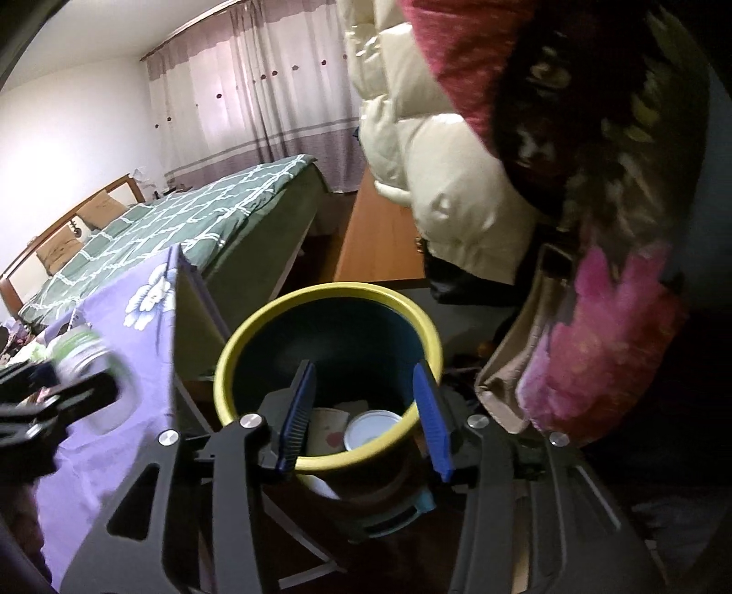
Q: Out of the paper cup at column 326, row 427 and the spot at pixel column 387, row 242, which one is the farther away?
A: The spot at pixel column 387, row 242.
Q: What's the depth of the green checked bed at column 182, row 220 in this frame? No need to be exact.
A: 1.28 m.
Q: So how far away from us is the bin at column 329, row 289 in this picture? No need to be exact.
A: 0.36 m.
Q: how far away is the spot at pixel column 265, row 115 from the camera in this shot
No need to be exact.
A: 2.33 m.
